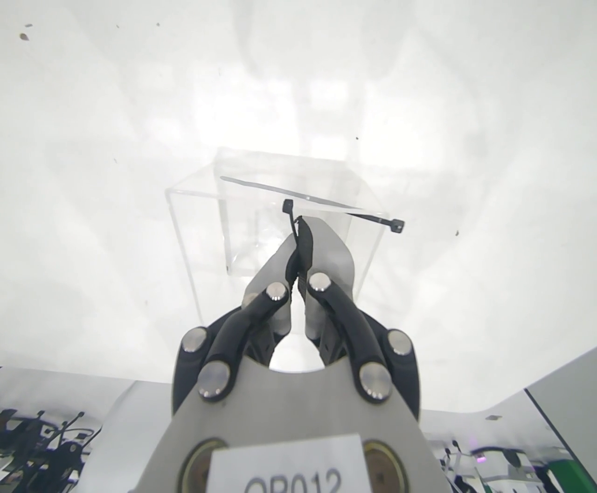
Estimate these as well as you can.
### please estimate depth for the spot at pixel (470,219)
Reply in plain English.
Measured from the camera, the spot at pixel (470,219) is 134 mm away.

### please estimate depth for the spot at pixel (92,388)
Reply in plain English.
Measured from the camera, the spot at pixel (92,388) is 2051 mm away.

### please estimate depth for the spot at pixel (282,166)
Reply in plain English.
Measured from the camera, the spot at pixel (282,166) is 120 mm away.

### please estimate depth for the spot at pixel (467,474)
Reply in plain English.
Measured from the camera, the spot at pixel (467,474) is 2239 mm away.

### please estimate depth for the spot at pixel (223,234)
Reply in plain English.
Measured from the camera, the spot at pixel (223,234) is 149 mm away.

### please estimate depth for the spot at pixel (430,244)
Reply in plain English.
Measured from the camera, the spot at pixel (430,244) is 145 mm away.

